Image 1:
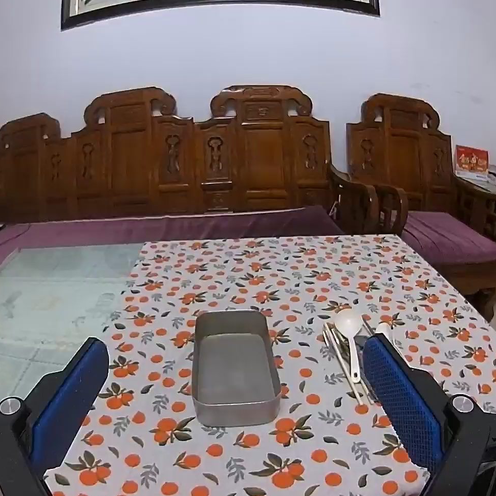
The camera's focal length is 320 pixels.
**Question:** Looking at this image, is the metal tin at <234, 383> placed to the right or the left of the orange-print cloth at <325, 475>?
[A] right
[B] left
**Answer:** B

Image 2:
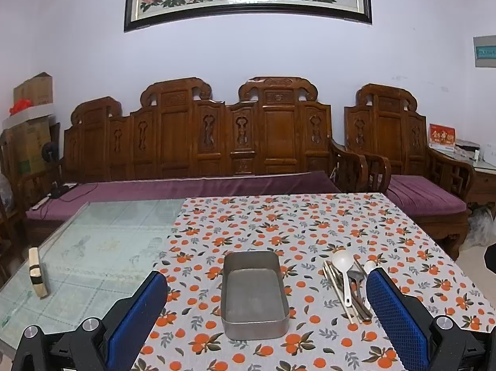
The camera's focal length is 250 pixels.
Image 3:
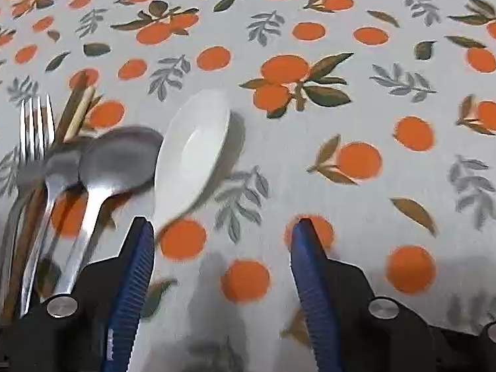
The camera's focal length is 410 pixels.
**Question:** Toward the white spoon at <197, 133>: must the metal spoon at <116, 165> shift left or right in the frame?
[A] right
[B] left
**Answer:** A

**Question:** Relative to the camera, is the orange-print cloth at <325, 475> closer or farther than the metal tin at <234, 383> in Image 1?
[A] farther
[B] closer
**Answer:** B

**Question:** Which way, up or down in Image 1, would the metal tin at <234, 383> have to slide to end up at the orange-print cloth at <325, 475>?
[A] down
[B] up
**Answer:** A

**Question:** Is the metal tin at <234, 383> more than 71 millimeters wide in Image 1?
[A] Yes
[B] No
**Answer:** A

